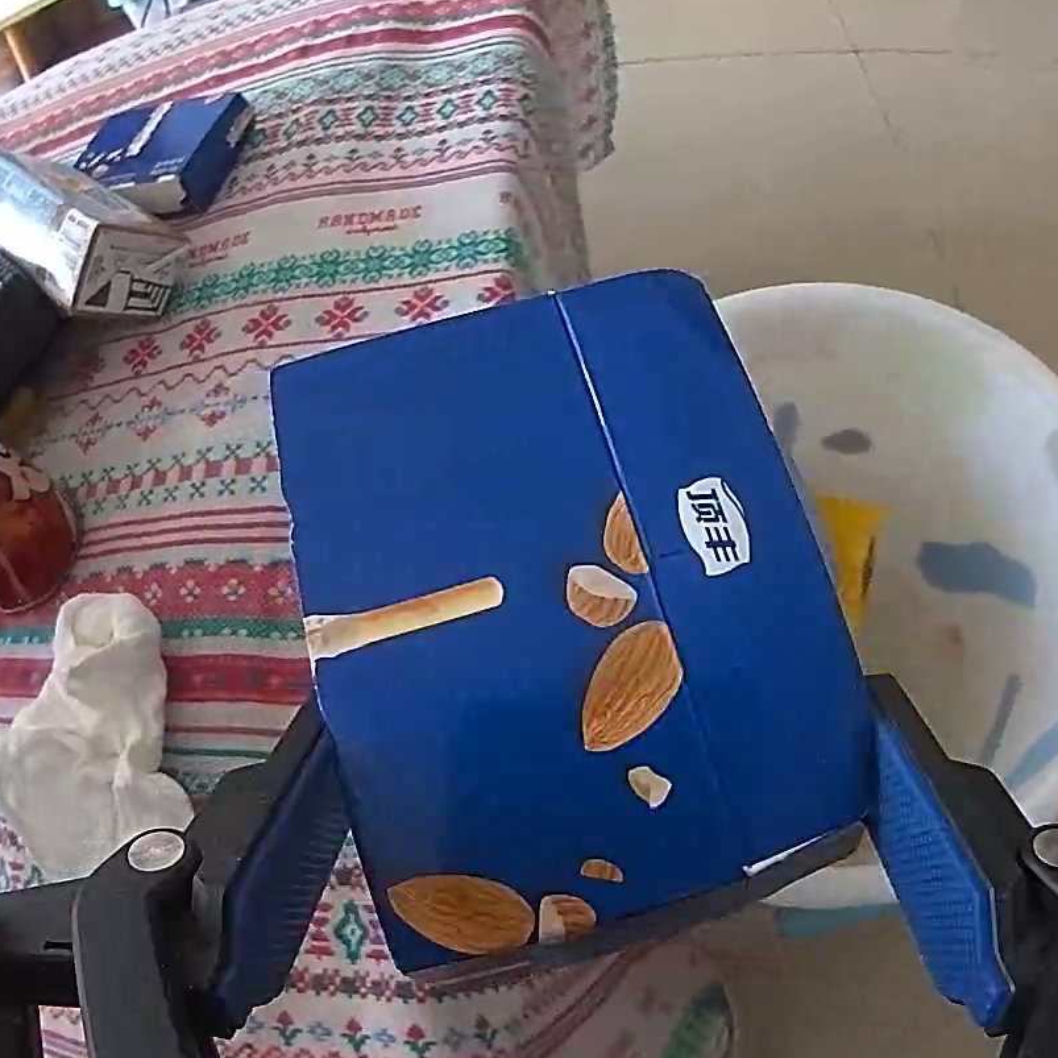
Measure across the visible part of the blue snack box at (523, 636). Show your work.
True size ≈ 7.0 cm
Endpoints: (317, 692), (821, 556)
Size in the image = sqrt((821 - 317)^2 + (692 - 556)^2) = 522 px
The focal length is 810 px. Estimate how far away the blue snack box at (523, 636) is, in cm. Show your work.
Distance from the camera = focal length * true size / size in the image = 810 * 7.0 / 522 = 10.9 cm
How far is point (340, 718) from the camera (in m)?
0.098
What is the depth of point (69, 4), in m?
1.049
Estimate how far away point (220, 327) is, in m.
0.262
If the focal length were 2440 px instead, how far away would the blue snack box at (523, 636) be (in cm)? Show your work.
Distance from the camera = focal length * true size / size in the image = 2440 * 7.0 / 522 = 32.7 cm
